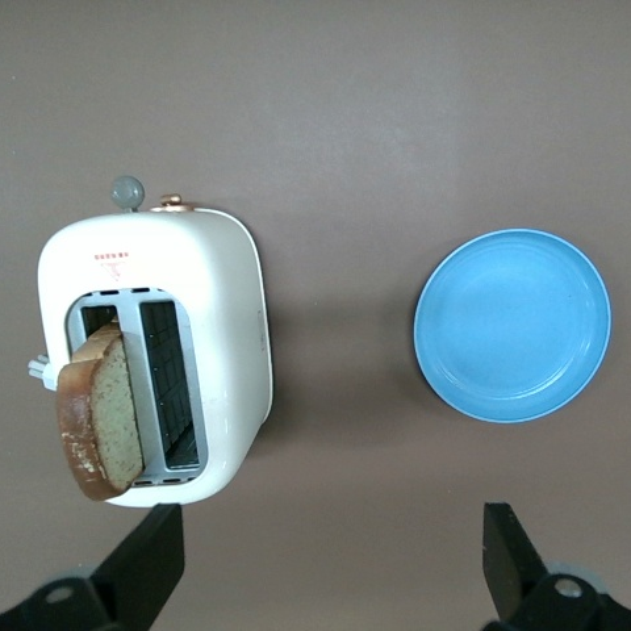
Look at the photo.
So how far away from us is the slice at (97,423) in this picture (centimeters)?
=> About 31.8 cm
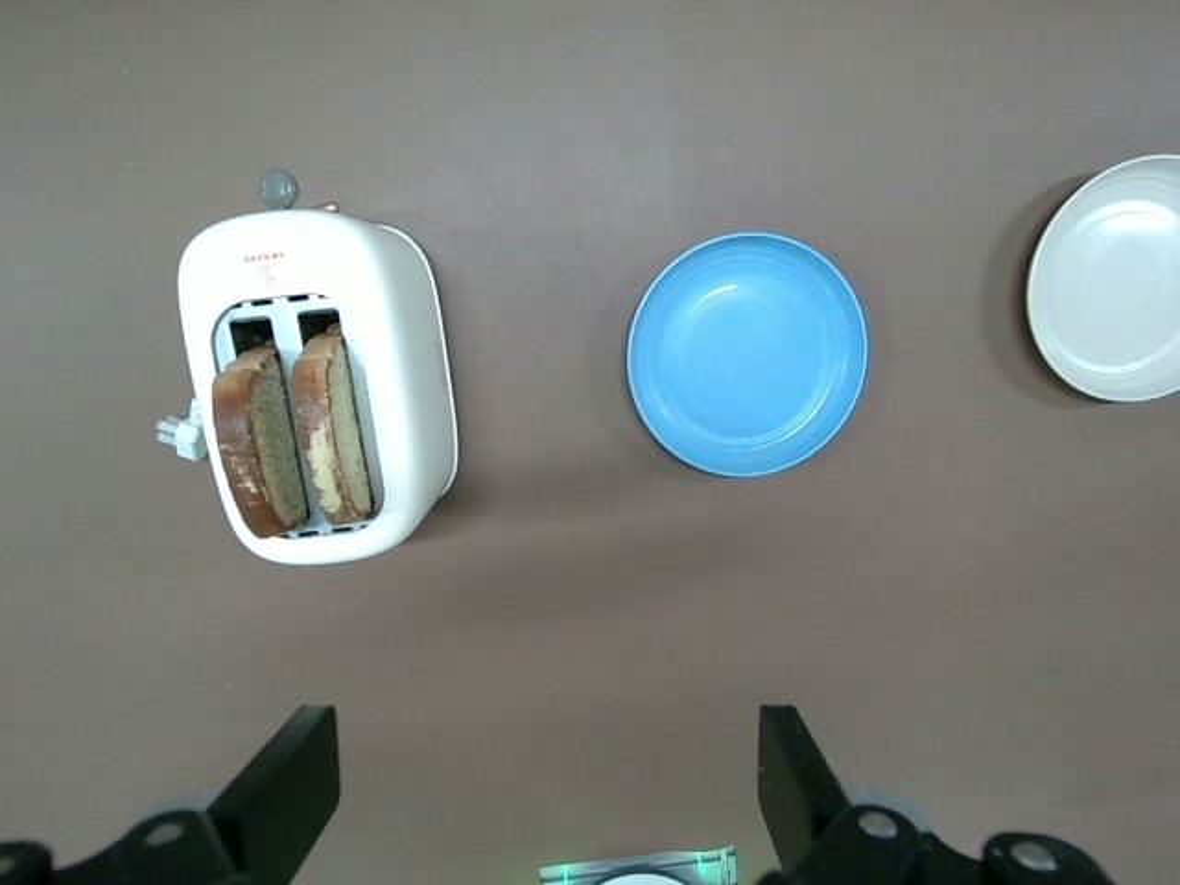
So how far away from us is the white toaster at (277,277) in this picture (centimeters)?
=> About 42.3 cm
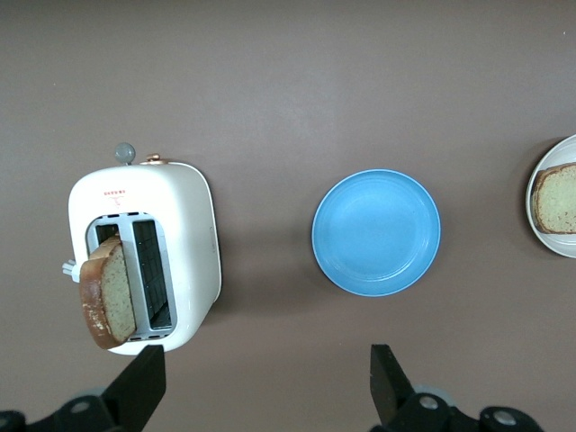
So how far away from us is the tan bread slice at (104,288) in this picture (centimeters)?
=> About 34.2 cm
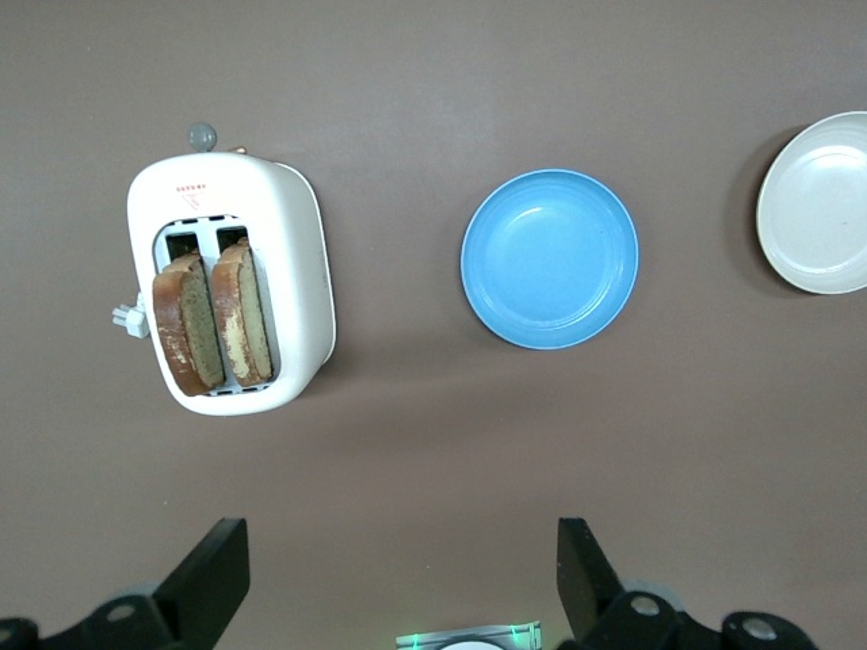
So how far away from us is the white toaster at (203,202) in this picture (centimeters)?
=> About 41.8 cm
